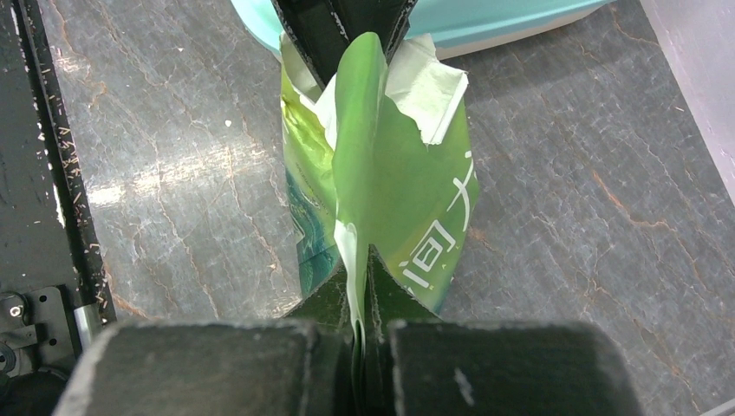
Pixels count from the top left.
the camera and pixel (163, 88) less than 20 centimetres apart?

no

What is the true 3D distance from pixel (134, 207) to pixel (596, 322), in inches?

Close to 19.9 inches.

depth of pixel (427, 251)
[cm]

Estimated at 18.8 centimetres.

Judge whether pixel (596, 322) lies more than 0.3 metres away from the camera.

yes

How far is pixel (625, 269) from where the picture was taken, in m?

Close to 0.427 metres.

